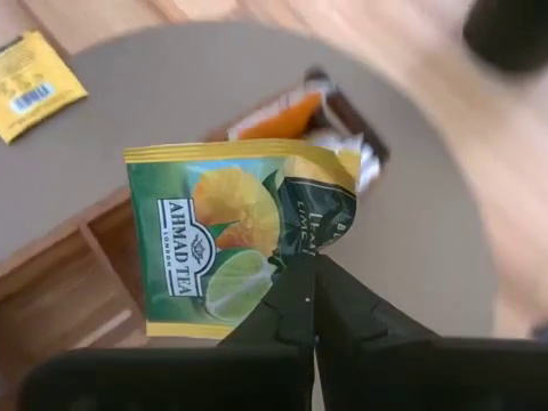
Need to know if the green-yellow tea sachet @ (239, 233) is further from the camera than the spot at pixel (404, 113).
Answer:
No.
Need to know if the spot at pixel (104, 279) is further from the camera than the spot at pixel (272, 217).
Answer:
Yes.
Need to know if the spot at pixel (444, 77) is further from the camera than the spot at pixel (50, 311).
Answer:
Yes.
